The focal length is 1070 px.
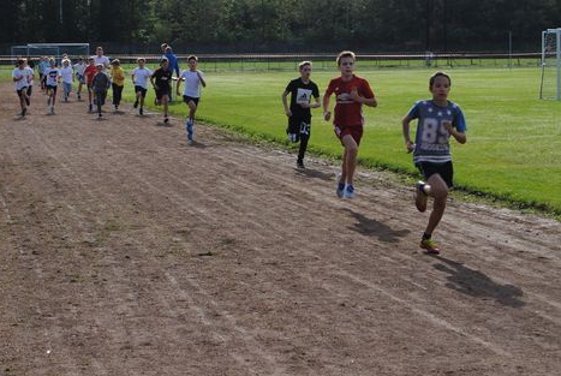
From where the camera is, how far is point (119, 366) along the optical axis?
23.1 ft

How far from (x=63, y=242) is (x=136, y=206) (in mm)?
2569

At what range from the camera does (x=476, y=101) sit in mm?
35253

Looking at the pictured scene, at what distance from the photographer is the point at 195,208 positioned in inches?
545

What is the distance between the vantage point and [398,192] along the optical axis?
51.1 ft

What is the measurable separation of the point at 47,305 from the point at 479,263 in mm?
4201

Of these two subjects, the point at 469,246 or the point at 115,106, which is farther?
the point at 115,106

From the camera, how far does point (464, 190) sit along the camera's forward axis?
1562 centimetres

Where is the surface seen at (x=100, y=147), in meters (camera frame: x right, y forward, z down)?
(-3.72, 22.21, -0.84)

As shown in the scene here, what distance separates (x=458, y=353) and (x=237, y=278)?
9.58 ft

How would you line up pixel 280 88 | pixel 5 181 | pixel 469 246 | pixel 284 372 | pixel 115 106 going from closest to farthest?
pixel 284 372 < pixel 469 246 < pixel 5 181 < pixel 115 106 < pixel 280 88

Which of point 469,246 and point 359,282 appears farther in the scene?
point 469,246

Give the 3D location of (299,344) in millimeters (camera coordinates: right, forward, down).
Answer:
(136, 7565, 1105)

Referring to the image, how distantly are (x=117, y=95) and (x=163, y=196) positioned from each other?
20676mm

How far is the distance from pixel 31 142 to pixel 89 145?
176 centimetres

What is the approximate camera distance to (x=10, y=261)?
1052 centimetres

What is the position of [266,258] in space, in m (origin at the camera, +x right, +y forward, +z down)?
(-0.14, 10.60, 0.70)

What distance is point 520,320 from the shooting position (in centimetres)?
823

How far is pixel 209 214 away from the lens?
43.8 ft

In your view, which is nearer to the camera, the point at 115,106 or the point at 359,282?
the point at 359,282

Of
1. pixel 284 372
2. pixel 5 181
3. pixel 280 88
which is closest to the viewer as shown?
pixel 284 372

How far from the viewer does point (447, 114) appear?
1123cm

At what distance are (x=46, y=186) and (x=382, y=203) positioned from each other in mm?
5072
